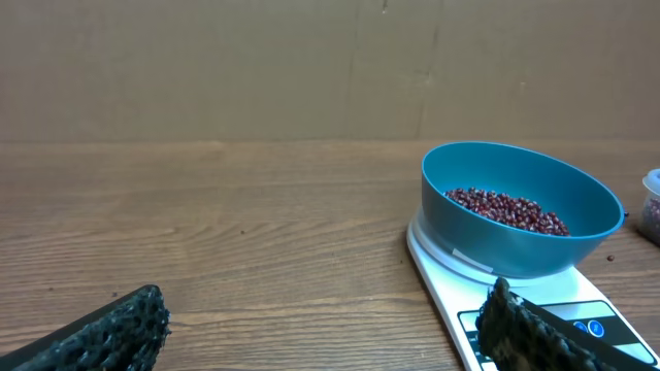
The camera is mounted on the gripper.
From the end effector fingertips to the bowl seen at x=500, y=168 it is 35.0 cm.
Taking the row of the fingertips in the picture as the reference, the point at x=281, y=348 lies below it.
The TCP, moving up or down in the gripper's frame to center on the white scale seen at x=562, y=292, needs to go 14.7 cm down.
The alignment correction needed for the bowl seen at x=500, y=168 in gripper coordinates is 19.3 cm right and 7.7 cm down.
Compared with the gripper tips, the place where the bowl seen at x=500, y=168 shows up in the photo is higher.
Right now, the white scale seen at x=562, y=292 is 30.1 cm from the gripper tips.
